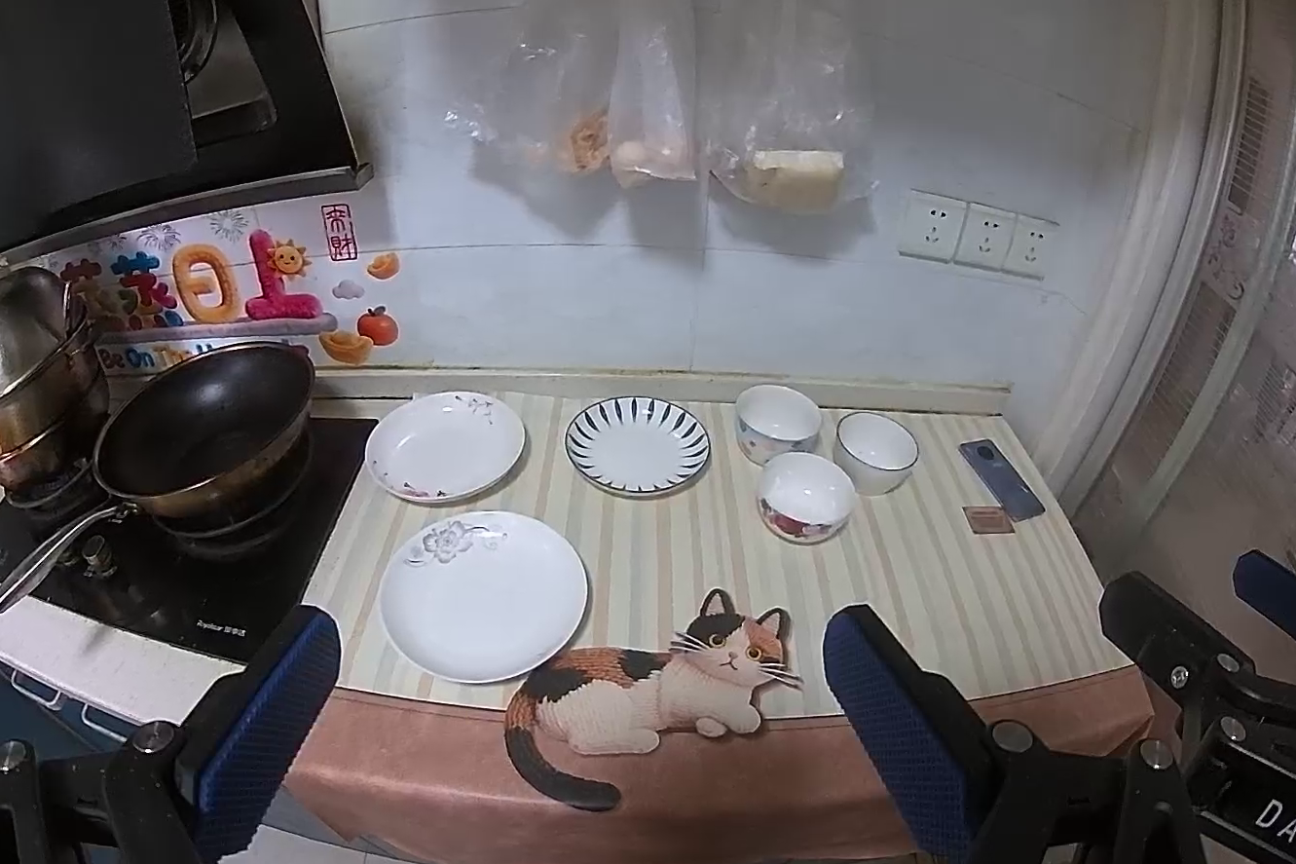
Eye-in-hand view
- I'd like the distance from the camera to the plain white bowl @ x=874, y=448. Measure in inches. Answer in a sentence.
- From the lens, the plain white bowl @ x=874, y=448 is about 28.7in away.
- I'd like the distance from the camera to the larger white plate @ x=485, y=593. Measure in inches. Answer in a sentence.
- From the lens, the larger white plate @ x=485, y=593 is about 24.0in away.
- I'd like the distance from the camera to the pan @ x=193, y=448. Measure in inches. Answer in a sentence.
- From the lens, the pan @ x=193, y=448 is about 27.2in away.
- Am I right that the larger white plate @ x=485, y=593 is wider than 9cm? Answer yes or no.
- yes
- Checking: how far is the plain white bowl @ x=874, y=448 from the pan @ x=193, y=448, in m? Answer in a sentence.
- From the plain white bowl @ x=874, y=448 to the pan @ x=193, y=448 it is 0.921m.
